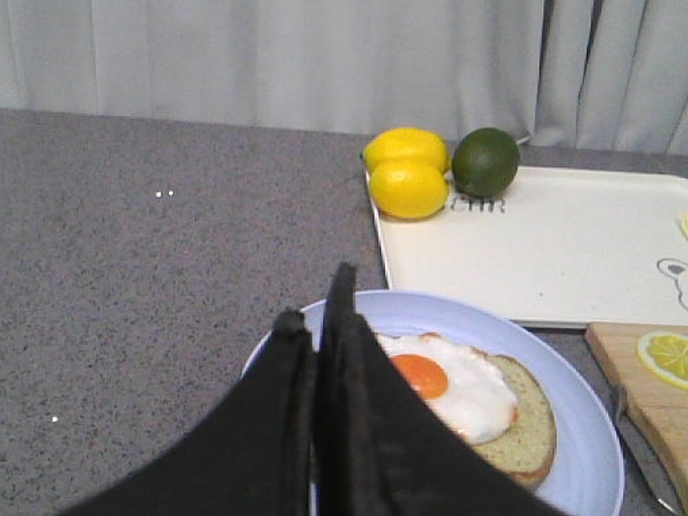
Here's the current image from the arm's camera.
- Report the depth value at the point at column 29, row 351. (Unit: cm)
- Approx. 45.4 centimetres.
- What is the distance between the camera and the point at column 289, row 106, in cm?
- Approx. 78.3 centimetres.
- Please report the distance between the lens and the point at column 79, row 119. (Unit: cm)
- Approx. 76.2 centimetres.
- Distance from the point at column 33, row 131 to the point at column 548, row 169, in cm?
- Approx. 57.2 centimetres.
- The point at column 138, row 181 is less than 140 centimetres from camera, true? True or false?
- True.
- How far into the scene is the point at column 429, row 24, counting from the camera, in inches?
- Approx. 28.9 inches.
